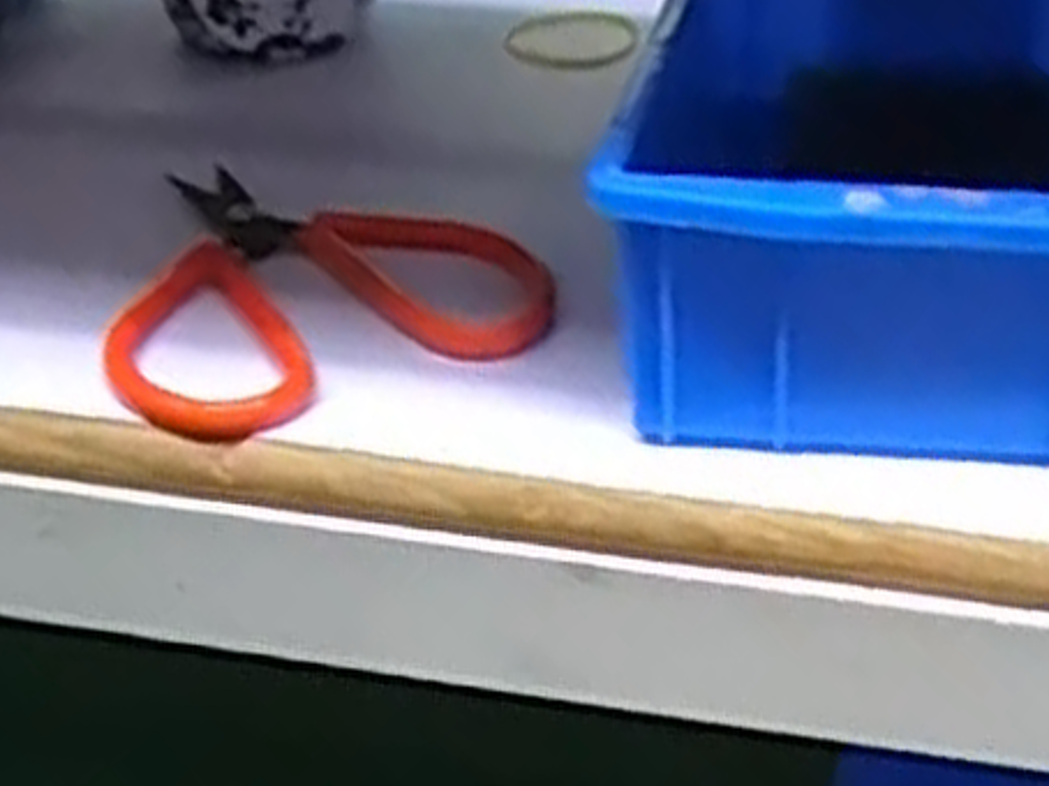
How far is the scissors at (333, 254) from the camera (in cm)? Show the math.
Edge pixels: (165, 266), (527, 351)
Physical size across the view ≈ 8.8 cm
Size in pixels = √((527 − 165)² + (351 − 266)²) = 372 px
Focal length ≈ 1790 px
Depth = focal length × physical size / size in pixels = 1790 × 8.8 / 372 = 42.3 cm
